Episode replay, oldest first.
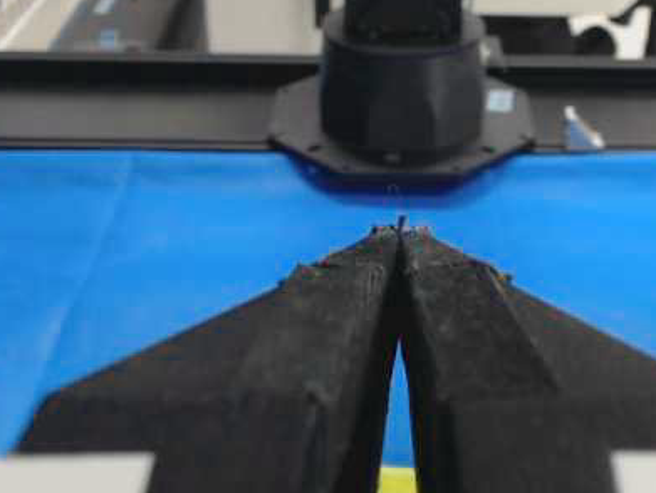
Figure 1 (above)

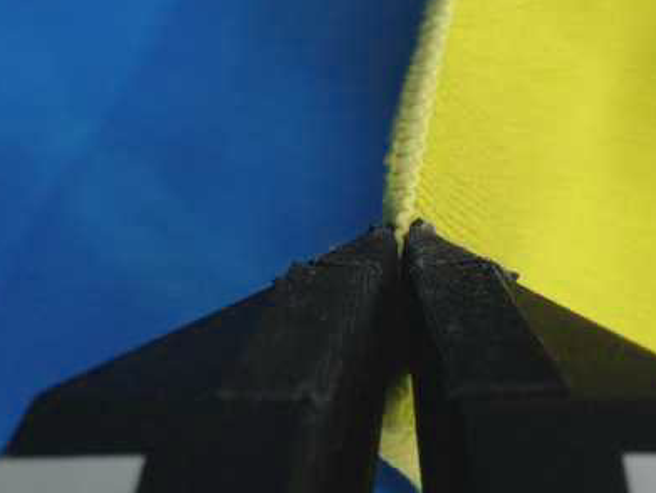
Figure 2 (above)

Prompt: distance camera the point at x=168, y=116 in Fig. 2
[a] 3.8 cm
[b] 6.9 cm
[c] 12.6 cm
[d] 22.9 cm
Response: d

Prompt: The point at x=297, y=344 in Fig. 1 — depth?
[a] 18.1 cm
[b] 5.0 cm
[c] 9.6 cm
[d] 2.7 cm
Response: c

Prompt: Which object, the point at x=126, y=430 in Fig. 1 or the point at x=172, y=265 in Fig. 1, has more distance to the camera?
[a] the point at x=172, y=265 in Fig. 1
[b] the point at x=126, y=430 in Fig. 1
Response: a

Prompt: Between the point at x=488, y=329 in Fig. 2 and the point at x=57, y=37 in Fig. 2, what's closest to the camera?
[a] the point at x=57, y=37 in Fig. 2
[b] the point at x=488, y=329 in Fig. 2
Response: b

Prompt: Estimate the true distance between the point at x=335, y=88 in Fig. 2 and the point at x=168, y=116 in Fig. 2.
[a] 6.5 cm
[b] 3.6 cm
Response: b

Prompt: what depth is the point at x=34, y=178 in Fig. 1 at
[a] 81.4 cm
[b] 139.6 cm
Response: a

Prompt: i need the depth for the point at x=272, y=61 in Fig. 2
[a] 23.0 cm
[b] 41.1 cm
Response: a

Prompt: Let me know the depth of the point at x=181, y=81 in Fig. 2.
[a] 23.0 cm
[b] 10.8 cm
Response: a

